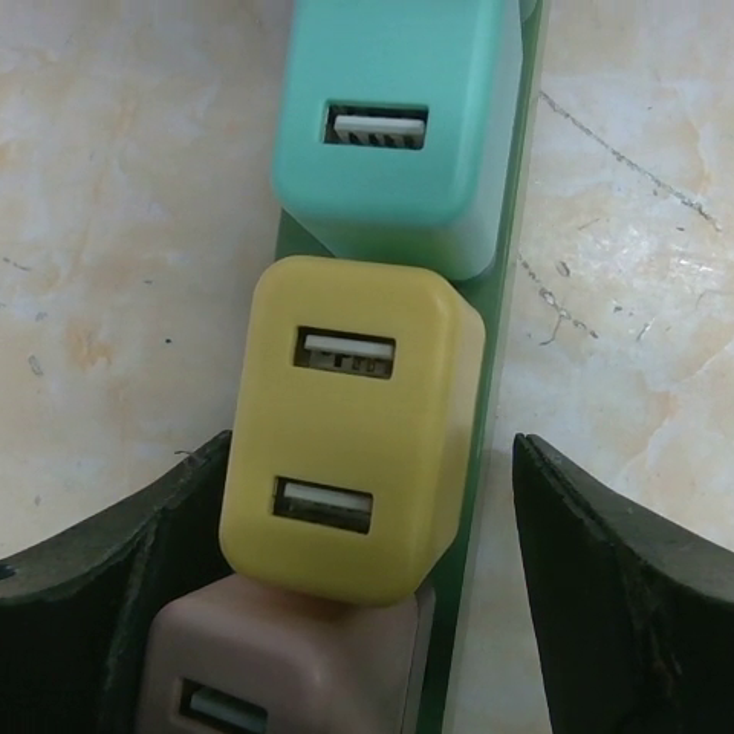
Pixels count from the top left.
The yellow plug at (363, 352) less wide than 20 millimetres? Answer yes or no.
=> no
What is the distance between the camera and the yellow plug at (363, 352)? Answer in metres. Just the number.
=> 0.081
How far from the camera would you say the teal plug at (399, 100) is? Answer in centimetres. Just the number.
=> 7.9
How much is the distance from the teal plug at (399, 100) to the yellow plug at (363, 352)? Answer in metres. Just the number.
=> 0.030
